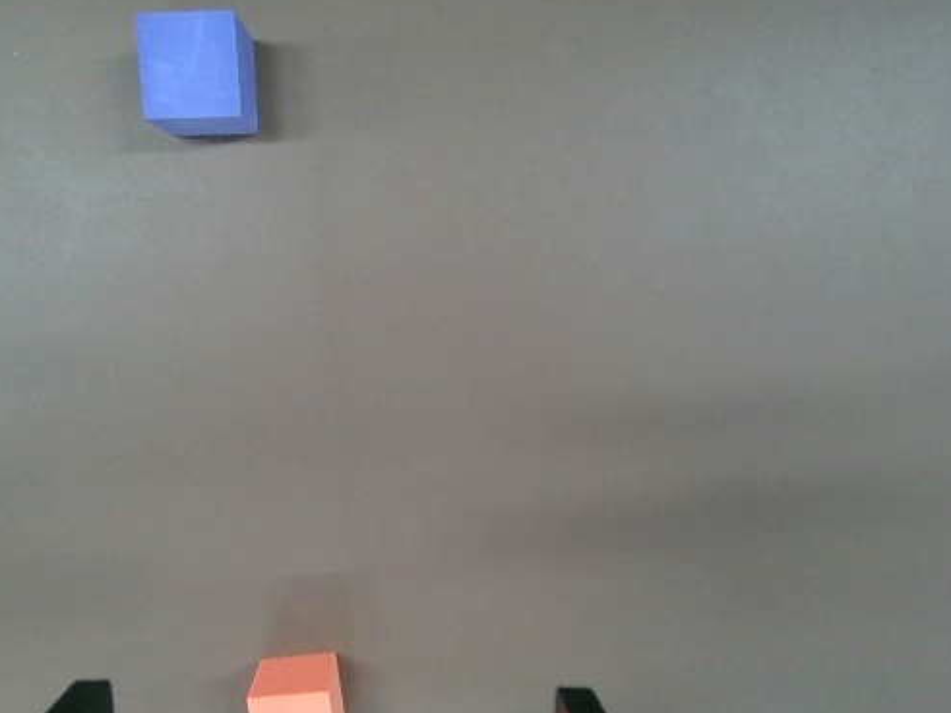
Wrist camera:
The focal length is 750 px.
Q: If the photo were a map with north at the top, would the orange block at (x=295, y=712) be south of the purple block at (x=194, y=70)?
[A] yes
[B] no
A: A
Q: To slide the orange block at (x=295, y=712) away from the centre of the photo, which side of it should I push, left or right?
[A] right
[B] left
A: A
